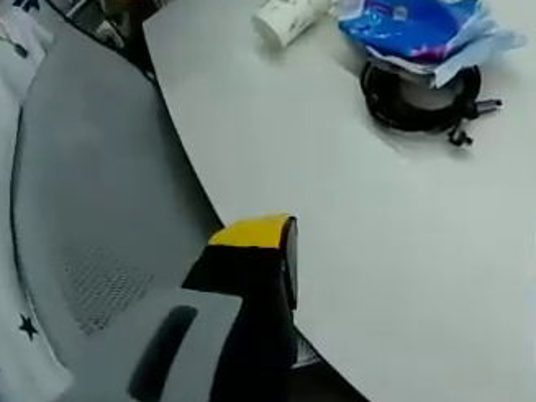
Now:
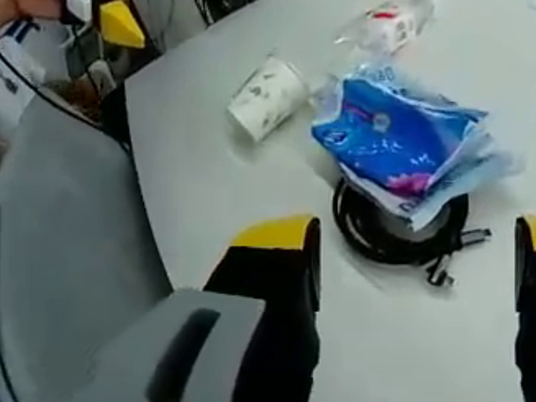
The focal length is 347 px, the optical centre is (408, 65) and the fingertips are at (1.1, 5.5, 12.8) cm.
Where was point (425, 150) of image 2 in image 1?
[440, 28]
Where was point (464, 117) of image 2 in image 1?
out of view
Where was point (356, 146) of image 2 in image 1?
[379, 33]
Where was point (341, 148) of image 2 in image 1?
[367, 35]
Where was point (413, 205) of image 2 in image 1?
[434, 67]
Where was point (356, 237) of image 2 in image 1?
[379, 115]
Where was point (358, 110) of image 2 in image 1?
[378, 6]
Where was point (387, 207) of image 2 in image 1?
[411, 70]
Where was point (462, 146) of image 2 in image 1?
[472, 21]
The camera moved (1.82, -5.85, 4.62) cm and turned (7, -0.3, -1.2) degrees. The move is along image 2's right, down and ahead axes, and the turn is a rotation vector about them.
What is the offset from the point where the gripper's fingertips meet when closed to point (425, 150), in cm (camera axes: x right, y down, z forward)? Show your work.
Same point in image 1: (440, 28)
Lens distortion: small
Corrected for the turn = (440, 28) rotated by (-7, 0.3, 1.2) degrees = (442, 71)
Shift in y = 71 − 150 = -79 px
Pixels from centre = 71 − 65 = 6 px
Depth = (focal length × move down − pixels from centre × move ahead) ÷ shift = (347 × (-5.85) − 6 × 4.62) ÷ (-79) = (-2029.95 − 27.72) ÷ (-79) = -2057.67 ÷ (-79) = 26.0 cm
Right of the camera = (x − centre x) × depth ÷ focal length = (425 − 408) × 26.0 ÷ 347 = 1.3 cm
Down from the camera = (y − centre y) × depth ÷ focal length = (150 − 65) × 26.0 ÷ 347 = 6.4 cm
Offset = (right, down, depth) − fingertips = (1.3, 6.4, 26.0) − (1.1, 5.5, 12.8) = (0.2, 0.9, 13.2) cm
Would closing now pinch that exact spot? no
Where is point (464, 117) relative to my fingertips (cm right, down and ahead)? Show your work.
Same point in image 1: out of view, so can't triangulate
Depth ≈ 24.7 cm
Right of the camera ≈ 4.1 cm
Down from the camera ≈ 3.8 cm
Offset = (right, down, depth) − fingertips = (4.1, 3.8, 24.7) − (1.1, 5.5, 12.8) = (3.0, -1.7, 11.9) cm
Would closing now pinch that exact spot? no
